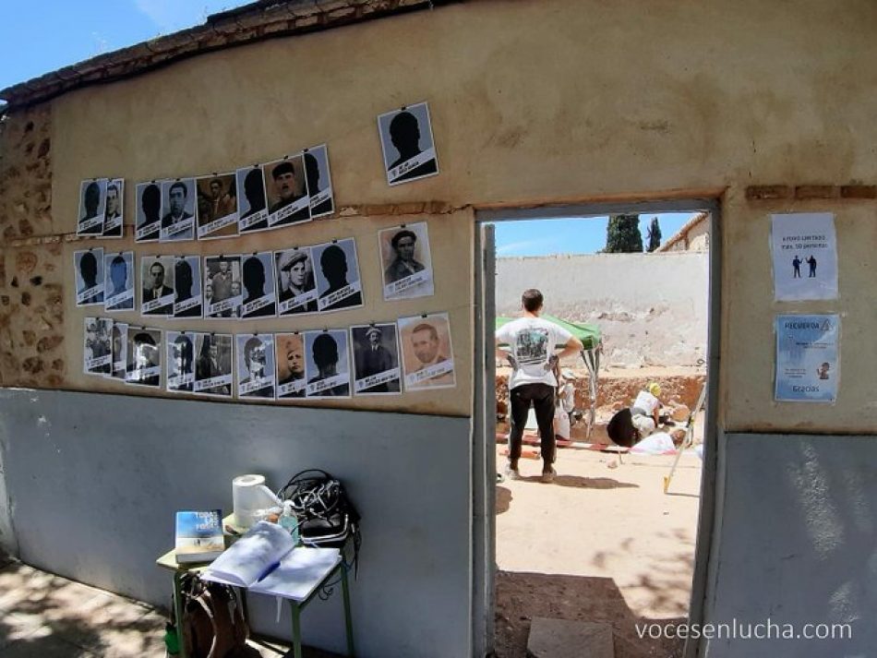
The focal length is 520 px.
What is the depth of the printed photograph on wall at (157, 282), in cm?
328.9
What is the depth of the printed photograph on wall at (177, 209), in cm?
318.6
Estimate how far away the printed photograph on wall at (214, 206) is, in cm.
307.8
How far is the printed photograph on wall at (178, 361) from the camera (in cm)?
324.8
